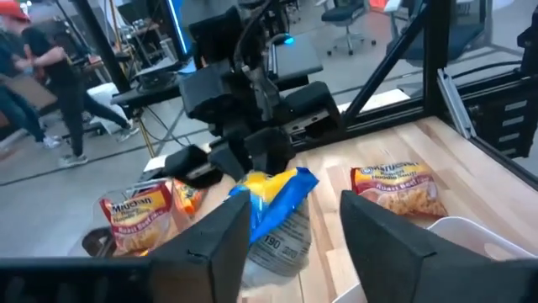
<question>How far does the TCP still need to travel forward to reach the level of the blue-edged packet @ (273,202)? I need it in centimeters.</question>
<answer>~5.2 centimeters</answer>
